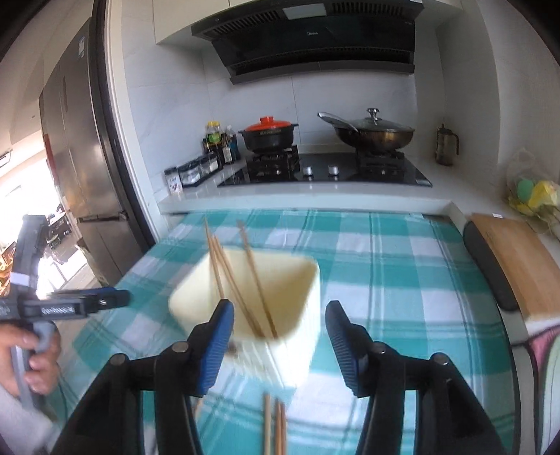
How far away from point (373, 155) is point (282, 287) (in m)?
0.646

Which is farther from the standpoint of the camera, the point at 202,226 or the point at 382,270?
the point at 202,226

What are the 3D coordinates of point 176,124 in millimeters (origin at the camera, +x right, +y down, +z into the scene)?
(-470, -483, 867)

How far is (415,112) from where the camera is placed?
83.6cm

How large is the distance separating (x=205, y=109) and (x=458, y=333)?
1351mm

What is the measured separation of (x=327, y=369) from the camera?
0.249 meters

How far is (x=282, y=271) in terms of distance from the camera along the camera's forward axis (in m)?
0.286

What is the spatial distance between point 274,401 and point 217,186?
29.01 inches

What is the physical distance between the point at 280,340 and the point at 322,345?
0.144m

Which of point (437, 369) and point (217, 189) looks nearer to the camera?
point (437, 369)

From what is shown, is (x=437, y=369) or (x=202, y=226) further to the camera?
(x=202, y=226)

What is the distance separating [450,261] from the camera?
372 millimetres

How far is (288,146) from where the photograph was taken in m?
0.872

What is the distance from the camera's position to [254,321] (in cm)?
26.6

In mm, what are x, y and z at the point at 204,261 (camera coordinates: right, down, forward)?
(-105, 47, 293)

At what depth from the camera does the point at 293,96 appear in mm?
987

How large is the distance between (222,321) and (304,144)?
1127 mm

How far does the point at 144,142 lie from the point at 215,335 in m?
0.885

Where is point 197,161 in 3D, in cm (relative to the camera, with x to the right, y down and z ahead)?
(-35.7, -29.0, 89.3)

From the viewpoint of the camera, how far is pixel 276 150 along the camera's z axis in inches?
33.92

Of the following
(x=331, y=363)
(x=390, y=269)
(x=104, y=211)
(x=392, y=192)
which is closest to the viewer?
(x=331, y=363)

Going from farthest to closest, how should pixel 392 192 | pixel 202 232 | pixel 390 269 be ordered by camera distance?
pixel 202 232 > pixel 392 192 > pixel 390 269

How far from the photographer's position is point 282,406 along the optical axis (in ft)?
0.687
